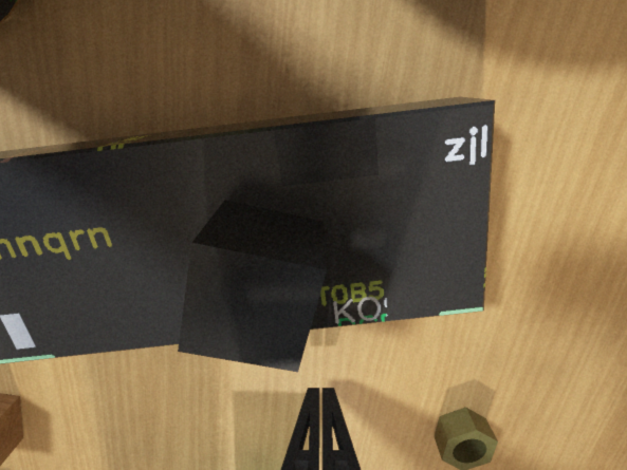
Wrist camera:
Input: Does the end effector have to travel left to line up with the cube at (253, 286)? (yes/no)
Output: yes
Input: how much do we shift the wrist sideways to center the fingers on the spot at (538, 330)
Output: Just about 79 mm to the right.
Input: Q: lateral offset of the nut from the end effector's fingertips.
Output: That's 52 mm to the right.
Input: what sideways move puts the gripper in line with the box at (146, 203)?
Output: About 41 mm to the left, I think.
